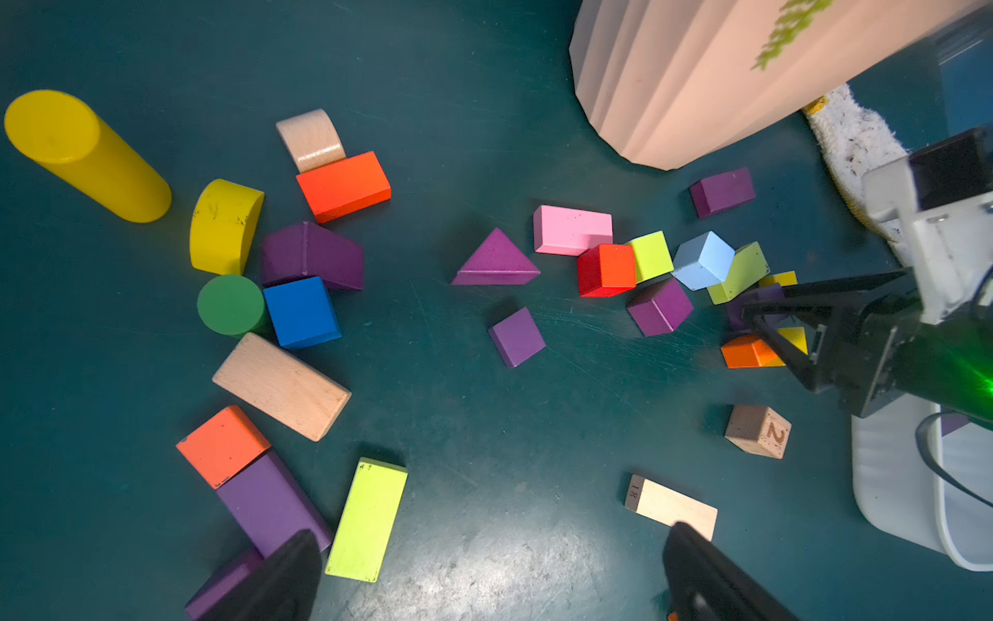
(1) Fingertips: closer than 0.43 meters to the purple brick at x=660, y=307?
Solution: yes
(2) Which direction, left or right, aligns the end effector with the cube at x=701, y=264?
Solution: right
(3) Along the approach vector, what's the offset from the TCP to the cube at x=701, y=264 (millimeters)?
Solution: 201
